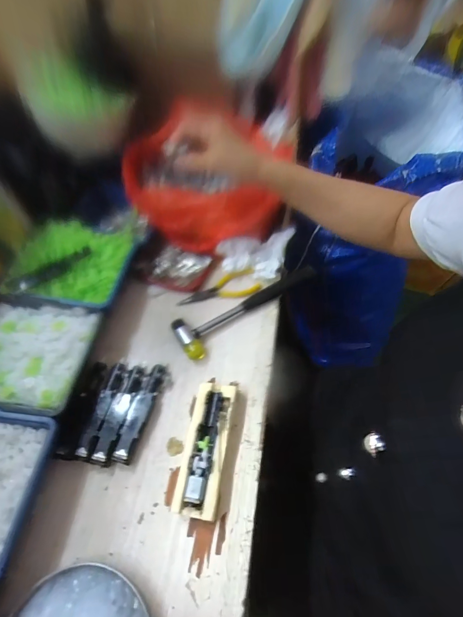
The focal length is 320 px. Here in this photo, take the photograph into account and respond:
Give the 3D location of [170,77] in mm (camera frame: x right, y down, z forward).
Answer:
(-132, -499, 683)

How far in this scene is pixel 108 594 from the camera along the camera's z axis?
0.973 ft

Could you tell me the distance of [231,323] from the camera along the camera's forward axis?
0.463m

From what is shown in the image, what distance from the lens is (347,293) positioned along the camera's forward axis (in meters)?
0.698

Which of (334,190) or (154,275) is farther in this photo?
(154,275)

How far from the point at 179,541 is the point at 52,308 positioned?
0.322 meters

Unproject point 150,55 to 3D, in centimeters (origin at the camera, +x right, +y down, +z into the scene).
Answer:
(-15.7, -49.3, 61.6)

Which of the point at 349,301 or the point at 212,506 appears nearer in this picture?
the point at 212,506

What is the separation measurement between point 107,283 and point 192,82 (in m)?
0.524

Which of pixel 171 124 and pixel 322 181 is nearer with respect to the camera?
pixel 322 181

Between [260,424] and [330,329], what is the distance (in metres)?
0.505

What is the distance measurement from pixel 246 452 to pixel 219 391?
7.4cm

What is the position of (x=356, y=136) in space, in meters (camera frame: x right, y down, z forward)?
(0.289, -0.398, 0.730)

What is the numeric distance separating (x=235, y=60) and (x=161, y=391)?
48.7 cm

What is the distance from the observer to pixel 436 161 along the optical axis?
18.56 inches

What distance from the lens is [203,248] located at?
51.7 centimetres

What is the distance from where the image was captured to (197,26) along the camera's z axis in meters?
0.439

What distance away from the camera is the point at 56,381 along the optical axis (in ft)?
1.252

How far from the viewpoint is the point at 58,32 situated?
531 millimetres

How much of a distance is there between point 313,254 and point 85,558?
0.530m

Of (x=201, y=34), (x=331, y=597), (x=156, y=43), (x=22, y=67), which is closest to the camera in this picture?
(x=331, y=597)

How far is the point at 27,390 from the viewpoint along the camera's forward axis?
37.7 cm

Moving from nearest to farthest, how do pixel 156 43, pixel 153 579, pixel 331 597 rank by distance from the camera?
pixel 153 579, pixel 331 597, pixel 156 43
